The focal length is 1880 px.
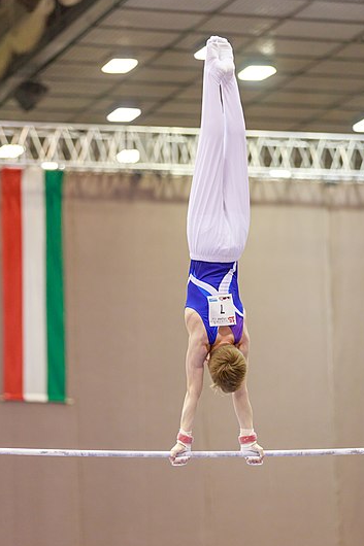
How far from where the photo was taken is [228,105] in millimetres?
8780

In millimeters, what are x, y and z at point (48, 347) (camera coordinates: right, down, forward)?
(-941, 529, 13275)

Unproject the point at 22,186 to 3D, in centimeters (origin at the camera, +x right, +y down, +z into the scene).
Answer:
(-114, -61, 1337)

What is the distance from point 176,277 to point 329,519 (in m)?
2.12

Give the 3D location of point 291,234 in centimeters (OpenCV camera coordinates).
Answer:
(83, -29, 1428)

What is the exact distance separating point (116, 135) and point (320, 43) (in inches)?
98.0

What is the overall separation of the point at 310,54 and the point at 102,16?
7.11 feet

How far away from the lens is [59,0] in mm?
13801

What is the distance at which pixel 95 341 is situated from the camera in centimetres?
1344

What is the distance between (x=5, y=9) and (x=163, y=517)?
397 centimetres

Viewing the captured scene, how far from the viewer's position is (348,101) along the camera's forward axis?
16597mm

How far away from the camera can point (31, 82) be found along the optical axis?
15.3 meters

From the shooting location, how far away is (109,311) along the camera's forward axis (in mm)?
13526

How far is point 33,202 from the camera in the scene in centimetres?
1339

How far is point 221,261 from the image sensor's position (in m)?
8.90

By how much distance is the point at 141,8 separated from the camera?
1411 cm

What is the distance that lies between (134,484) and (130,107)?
4.20 metres

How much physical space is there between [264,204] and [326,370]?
134 cm
